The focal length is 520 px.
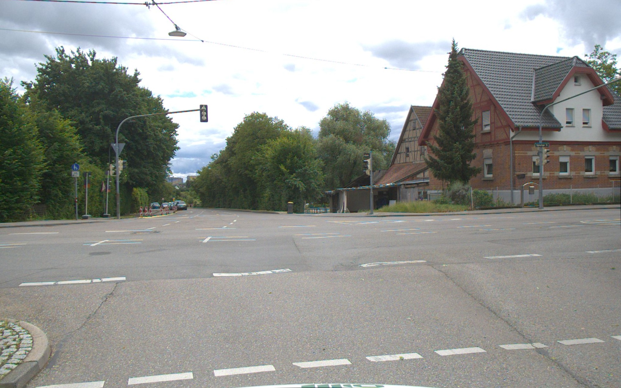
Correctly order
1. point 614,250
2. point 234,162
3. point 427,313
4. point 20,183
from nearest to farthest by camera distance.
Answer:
point 427,313 < point 614,250 < point 20,183 < point 234,162

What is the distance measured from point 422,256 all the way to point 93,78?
43.9 m

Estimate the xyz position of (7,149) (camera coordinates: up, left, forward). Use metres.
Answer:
(2.00, 15.57, 26.40)

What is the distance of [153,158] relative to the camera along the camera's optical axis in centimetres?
5215

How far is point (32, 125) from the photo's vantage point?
3134 centimetres

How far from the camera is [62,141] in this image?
32.6m

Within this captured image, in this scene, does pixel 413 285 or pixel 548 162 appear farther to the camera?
pixel 548 162

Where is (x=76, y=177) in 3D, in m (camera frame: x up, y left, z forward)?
(0.71, 13.71, 29.99)

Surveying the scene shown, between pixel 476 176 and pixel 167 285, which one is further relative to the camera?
pixel 476 176

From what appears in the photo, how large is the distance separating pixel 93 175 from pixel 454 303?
37.5m

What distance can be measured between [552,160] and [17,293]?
3249 cm

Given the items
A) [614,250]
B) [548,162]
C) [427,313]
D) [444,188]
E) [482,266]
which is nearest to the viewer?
[427,313]

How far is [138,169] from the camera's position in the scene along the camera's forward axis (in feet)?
164

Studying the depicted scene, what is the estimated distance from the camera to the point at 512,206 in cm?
2981

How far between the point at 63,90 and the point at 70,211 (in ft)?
49.4

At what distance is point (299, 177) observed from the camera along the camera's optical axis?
4764 centimetres

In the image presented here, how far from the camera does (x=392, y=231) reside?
17054 millimetres

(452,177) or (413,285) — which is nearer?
(413,285)

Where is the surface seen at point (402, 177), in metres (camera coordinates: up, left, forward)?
(1.29, -8.87, 53.12)

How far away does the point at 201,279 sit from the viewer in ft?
28.8

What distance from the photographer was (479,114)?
117 feet

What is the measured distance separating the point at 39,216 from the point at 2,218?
14.4ft

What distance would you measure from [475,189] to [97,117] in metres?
33.6
